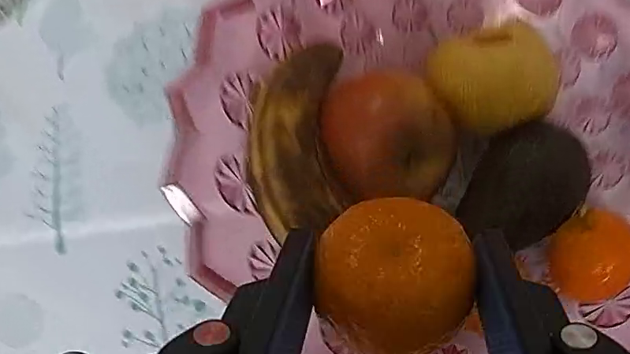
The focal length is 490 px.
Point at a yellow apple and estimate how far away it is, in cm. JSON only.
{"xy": [493, 76], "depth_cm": 22.7}
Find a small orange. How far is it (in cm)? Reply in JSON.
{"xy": [594, 253], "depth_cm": 19.5}
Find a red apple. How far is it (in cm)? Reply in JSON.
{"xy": [387, 134], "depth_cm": 21.0}
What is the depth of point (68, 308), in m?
0.21
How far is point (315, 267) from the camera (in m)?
0.10
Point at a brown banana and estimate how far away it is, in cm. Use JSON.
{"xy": [288, 139], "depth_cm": 20.7}
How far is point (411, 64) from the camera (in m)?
0.29
